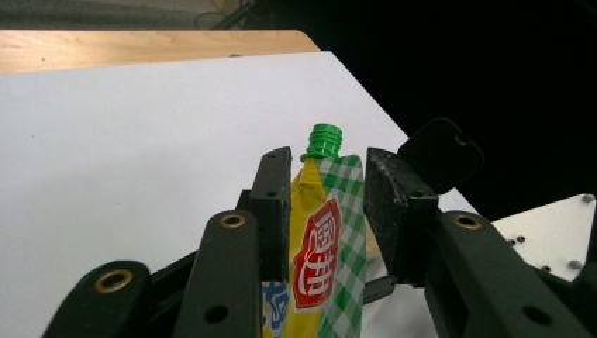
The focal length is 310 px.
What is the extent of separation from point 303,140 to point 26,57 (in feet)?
1.075

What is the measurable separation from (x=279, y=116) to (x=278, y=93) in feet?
0.162

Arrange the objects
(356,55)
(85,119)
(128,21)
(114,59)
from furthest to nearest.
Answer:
(128,21) → (356,55) → (114,59) → (85,119)

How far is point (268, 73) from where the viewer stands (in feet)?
1.616

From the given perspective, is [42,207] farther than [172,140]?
No

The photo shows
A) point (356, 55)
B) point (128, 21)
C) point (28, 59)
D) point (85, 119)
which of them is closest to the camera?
point (85, 119)

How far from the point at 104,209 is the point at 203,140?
12.9 centimetres

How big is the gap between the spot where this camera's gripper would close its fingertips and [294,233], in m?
0.041

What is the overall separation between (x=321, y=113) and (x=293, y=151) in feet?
0.392

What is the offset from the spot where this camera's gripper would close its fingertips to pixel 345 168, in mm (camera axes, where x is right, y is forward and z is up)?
(10, 19, 2)

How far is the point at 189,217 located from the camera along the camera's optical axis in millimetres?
289

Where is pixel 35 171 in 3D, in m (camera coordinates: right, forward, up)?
(-0.213, 0.245, -0.002)

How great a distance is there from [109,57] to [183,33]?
138 mm

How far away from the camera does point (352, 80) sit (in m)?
0.629

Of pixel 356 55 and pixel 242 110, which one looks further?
pixel 356 55

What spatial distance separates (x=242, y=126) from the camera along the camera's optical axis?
1.298ft

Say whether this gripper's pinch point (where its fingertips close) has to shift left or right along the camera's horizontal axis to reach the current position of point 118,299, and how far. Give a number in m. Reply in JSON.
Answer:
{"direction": "left", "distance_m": 0.041}

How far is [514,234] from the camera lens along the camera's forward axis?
0.699 ft

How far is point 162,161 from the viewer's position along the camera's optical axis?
12.14 inches

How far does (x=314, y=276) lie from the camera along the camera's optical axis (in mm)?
119

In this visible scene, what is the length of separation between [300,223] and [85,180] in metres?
0.218

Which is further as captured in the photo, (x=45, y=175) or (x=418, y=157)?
(x=418, y=157)

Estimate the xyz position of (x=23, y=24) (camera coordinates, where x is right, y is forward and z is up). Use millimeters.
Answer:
(-997, 1102, 524)

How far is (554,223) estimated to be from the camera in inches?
8.34

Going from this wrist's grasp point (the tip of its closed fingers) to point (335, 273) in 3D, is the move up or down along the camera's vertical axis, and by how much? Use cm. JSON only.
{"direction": "down", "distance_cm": 3.8}

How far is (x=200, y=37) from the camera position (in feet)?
1.623

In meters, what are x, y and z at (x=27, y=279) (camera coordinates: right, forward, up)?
(-0.184, 0.206, -0.075)
